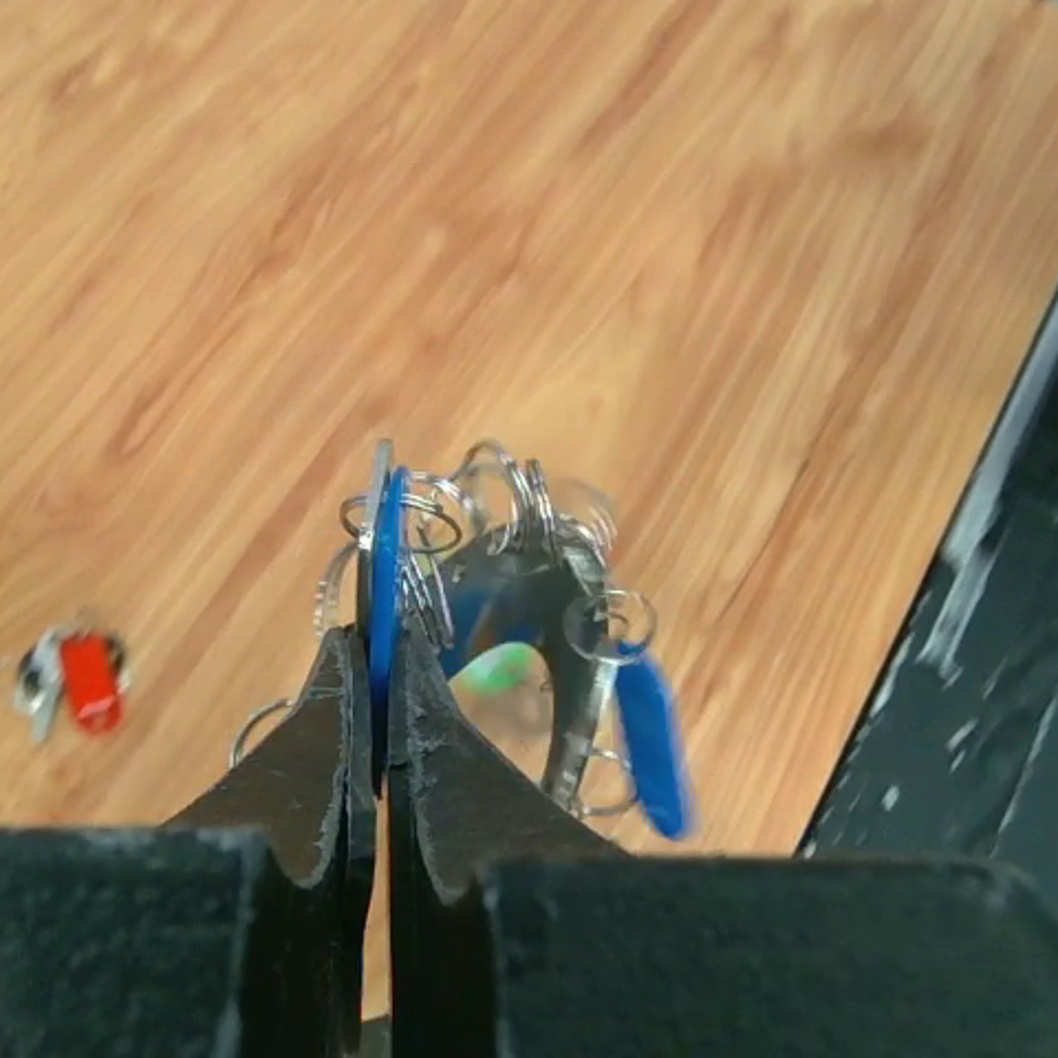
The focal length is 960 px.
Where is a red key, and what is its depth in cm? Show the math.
Location: (89, 677)
Opposite edges: (83, 634), (98, 732)
Span in the image = sqrt((98 - 83)**2 + (732 - 634)**2) = 99 px
Physical span ~ 4.4 cm
Distance from the camera = focal length * physical span / span in the image = 960 * 4.4 / 99 = 42.7 cm
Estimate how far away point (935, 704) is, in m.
0.41
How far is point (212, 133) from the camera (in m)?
0.56
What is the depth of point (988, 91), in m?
0.55
